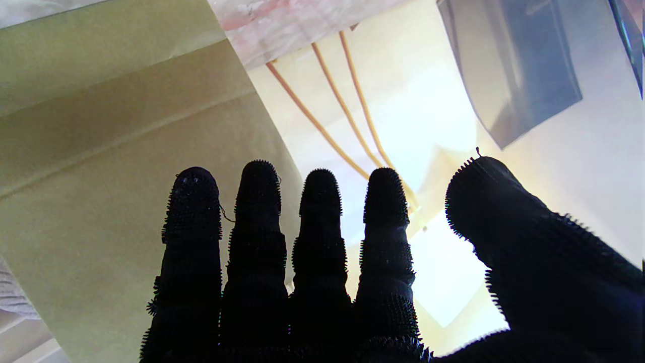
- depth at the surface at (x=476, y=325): 543 mm.
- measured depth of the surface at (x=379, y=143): 570 mm.
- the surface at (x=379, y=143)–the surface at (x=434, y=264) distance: 263 mm.
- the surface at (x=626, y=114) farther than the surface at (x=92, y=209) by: 585 mm.
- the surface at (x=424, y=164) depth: 591 mm.
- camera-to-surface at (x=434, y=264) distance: 534 mm.
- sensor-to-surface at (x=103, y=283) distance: 186 mm.
